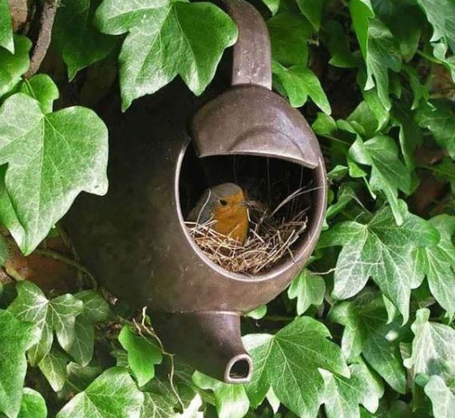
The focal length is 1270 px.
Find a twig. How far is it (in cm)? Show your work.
Location: (162, 348)
Opposite edges: (142, 308), (183, 408)
Span in pixels = √((183 − 142)² + (408 − 308)²) = 108 px
Real span ≈ 8.7 cm
Distance from the camera = focal length × real span ÷ span in pixels = 1270 × 8.7 ÷ 108 = 102.3 cm
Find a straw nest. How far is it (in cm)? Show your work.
Location: (260, 237)
Opposite edges: (207, 254), (306, 218)
Span in pixels = √((306 − 207)² + (254 − 218)²) = 105 px
Real span ≈ 8.3 cm
Distance from the camera = focal length × real span ÷ span in pixels = 1270 × 8.3 ÷ 105 = 100.4 cm
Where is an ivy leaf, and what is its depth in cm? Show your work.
Location: (379, 254)
Opposite edges: (334, 274), (437, 230)
Span in pixels = √((437 − 334)² + (274 − 230)²) = 112 px
Real span ≈ 9.4 cm
Distance from the camera = focal length × real span ÷ span in pixels = 1270 × 9.4 ÷ 112 = 106.6 cm
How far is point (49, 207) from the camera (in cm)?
84.2
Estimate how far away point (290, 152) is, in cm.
89.5
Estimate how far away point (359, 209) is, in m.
1.141
